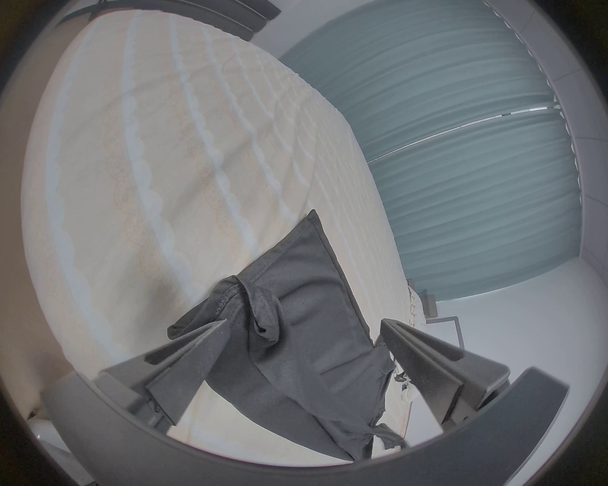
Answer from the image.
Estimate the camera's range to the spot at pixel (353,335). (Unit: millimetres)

292 millimetres

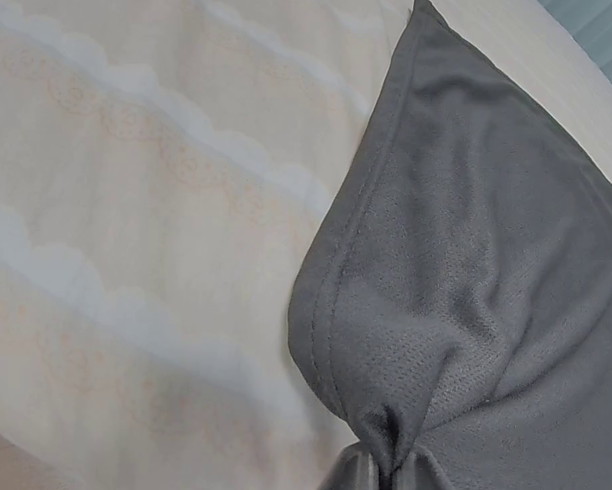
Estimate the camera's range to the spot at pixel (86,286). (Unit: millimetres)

101 millimetres

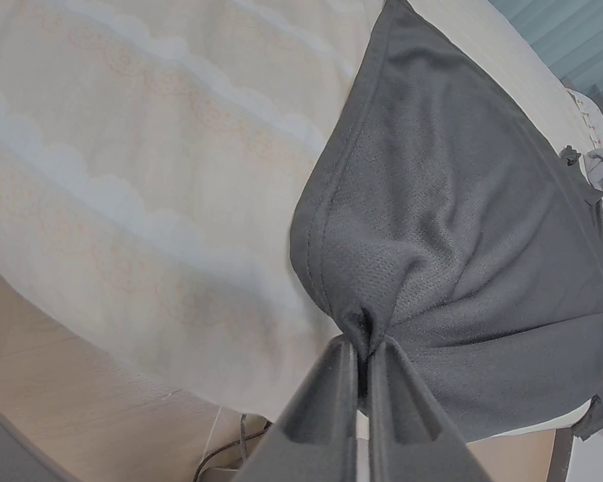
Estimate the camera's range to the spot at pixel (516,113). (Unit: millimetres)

253 millimetres

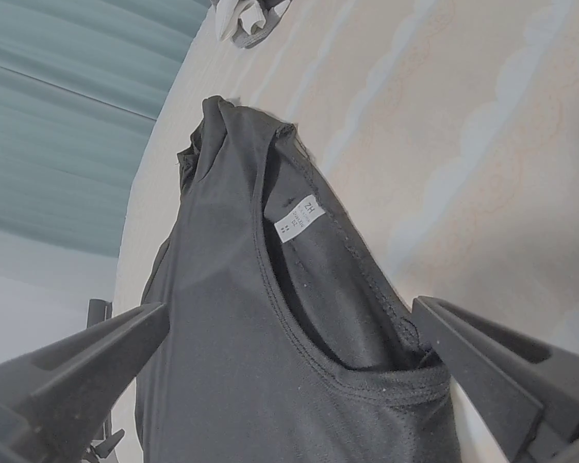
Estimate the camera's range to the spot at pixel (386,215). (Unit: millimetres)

130 millimetres

